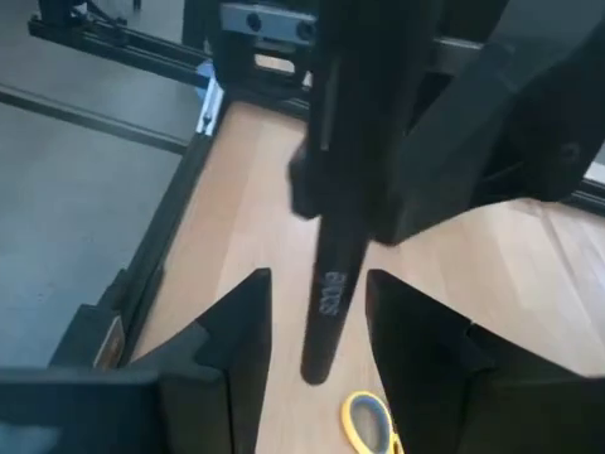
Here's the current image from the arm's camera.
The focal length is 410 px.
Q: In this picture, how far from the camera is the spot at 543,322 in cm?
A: 47
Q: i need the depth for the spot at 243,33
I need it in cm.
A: 16
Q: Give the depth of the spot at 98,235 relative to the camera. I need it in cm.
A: 142
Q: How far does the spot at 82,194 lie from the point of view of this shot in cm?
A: 152
